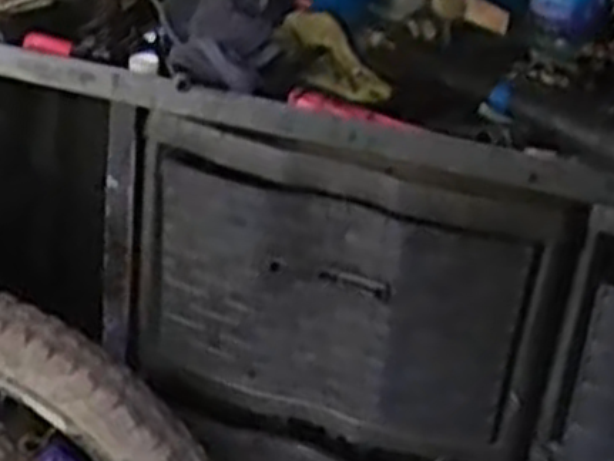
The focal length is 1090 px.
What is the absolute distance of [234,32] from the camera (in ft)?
2.809

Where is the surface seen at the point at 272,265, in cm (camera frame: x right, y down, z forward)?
(-2.7, 2.8, 86.7)

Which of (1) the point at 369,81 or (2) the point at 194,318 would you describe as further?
(2) the point at 194,318

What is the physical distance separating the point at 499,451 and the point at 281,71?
34.8 cm

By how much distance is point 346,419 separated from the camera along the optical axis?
2.953 ft

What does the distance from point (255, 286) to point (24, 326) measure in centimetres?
18.6

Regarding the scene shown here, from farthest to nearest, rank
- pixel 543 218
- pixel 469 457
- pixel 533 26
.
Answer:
pixel 533 26 → pixel 469 457 → pixel 543 218

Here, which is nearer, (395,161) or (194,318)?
(395,161)

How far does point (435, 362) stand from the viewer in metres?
0.849

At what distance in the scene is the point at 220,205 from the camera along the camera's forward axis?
86.1 centimetres

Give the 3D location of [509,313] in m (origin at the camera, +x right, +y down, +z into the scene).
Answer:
(0.152, 0.063, 0.820)

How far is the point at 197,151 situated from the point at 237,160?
0.121ft

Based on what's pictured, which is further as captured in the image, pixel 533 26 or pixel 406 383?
pixel 533 26

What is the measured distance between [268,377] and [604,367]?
0.297 m

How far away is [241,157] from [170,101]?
0.227 feet

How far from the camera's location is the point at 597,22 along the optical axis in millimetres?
1095

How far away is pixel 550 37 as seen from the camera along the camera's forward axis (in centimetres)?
111.7

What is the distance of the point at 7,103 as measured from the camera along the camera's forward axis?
1360mm

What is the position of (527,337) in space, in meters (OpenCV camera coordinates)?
(0.168, 0.082, 0.832)

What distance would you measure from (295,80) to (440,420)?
0.295m

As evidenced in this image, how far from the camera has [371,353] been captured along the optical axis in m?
0.875

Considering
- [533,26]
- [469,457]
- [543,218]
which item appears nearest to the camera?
[543,218]

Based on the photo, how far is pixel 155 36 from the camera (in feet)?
3.062
